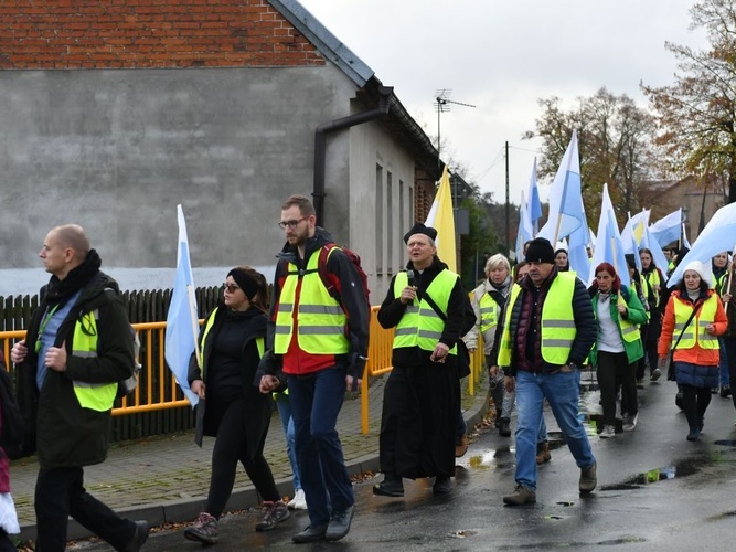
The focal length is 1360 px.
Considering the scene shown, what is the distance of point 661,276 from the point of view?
72.1 ft

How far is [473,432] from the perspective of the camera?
1319 cm

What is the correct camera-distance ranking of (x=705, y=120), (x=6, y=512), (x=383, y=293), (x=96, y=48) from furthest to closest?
(x=705, y=120)
(x=383, y=293)
(x=96, y=48)
(x=6, y=512)

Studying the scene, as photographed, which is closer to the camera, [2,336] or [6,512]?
[6,512]

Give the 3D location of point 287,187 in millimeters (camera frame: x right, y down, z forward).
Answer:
(-1081, -1192, 18243)

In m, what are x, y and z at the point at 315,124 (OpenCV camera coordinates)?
(-0.71, -2.03, 18.22)

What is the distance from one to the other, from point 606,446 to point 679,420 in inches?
92.0

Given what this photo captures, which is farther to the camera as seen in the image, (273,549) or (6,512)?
(273,549)

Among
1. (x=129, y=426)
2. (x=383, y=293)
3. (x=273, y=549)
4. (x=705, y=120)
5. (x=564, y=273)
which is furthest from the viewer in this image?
(x=705, y=120)

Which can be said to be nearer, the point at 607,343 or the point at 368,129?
the point at 607,343

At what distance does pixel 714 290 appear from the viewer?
1260 cm

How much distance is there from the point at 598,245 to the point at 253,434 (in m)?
6.31

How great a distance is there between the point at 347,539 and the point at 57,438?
2.03 metres

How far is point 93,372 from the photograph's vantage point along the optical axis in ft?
20.8

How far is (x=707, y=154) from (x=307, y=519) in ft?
154

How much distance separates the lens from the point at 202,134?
18487 mm

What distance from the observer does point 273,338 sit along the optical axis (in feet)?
26.0

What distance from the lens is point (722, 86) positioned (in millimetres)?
53082

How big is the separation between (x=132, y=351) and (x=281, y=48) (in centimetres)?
1199

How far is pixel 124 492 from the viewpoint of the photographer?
914 cm

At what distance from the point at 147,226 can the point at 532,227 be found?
557cm

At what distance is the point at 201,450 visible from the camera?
442 inches

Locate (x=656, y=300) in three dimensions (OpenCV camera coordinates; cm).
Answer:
(392, 34, 1844)
